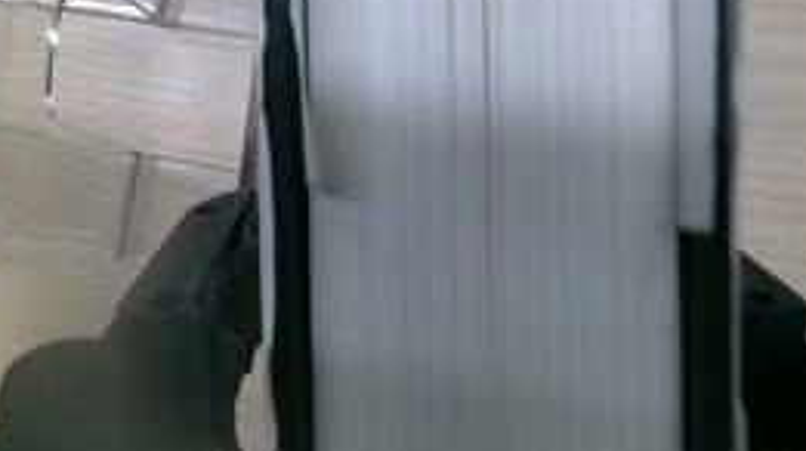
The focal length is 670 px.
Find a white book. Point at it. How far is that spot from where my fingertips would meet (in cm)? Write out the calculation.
Where the fingertips would meet: pixel (422, 239), depth ~ 11.2 cm
White book: pixel (495, 63), depth ~ 6.3 cm
Forward = object depth - fingertip depth = 6.3 - 11.2 = -4.9 cm
Right of the fingertips ~ 0.3 cm
Down from the fingertips ~ -1.9 cm
Straight-line distance = sqrt(forward**2 + right**2 + down**2) = sqrt((-4.9)**2 + 0.3**2 + (-1.9)**2) = 5.3 cm
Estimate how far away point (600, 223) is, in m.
0.063
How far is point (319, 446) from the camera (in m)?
0.067
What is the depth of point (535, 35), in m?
0.063
